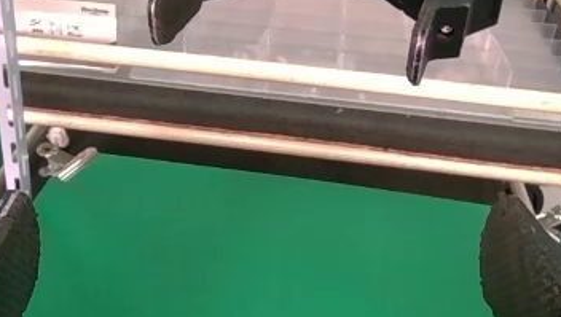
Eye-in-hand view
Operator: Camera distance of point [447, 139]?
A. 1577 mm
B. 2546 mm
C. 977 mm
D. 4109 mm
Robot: C. 977 mm
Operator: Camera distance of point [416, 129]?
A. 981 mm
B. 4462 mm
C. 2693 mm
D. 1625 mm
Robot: A. 981 mm
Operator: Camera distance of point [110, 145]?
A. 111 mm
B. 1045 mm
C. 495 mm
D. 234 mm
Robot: B. 1045 mm
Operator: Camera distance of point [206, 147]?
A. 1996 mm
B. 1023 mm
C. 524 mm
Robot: B. 1023 mm
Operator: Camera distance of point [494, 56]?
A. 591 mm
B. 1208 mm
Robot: B. 1208 mm
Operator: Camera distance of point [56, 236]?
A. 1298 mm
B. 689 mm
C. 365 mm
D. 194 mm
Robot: B. 689 mm
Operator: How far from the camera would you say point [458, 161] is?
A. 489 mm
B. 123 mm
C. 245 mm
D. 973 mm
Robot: D. 973 mm
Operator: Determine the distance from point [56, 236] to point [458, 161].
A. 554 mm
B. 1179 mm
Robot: A. 554 mm
